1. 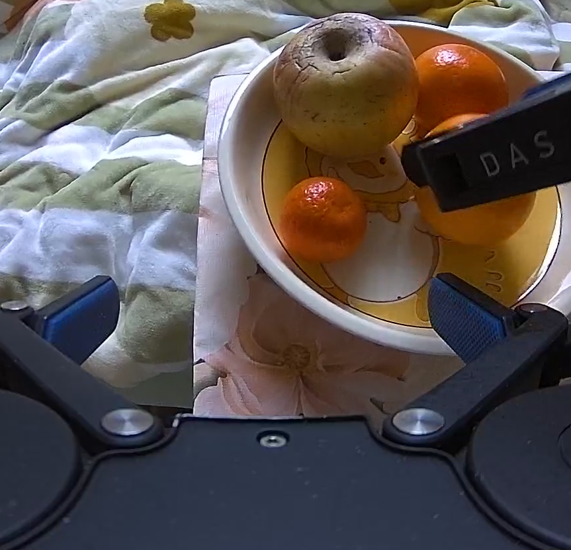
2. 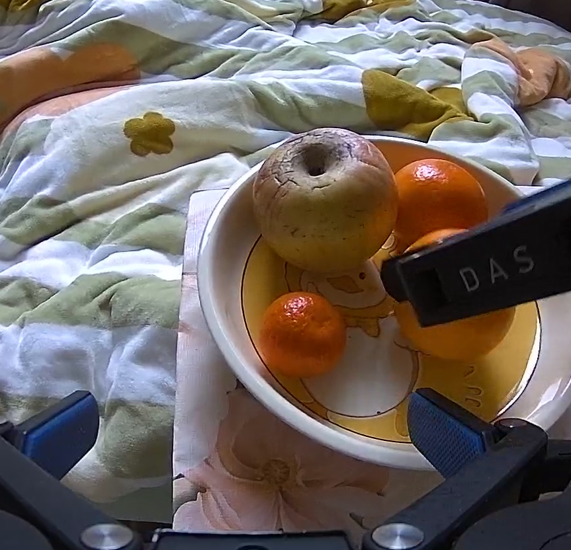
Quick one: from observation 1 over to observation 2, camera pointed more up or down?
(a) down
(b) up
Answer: (b) up
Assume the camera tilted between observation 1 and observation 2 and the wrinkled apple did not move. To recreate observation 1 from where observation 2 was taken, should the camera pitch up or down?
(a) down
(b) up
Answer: (a) down
